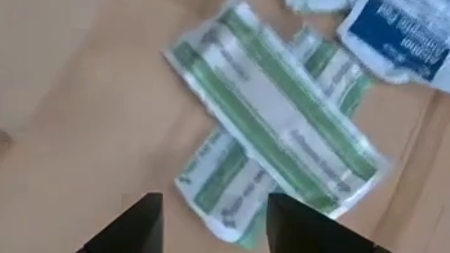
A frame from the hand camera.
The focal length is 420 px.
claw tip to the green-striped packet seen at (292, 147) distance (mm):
52
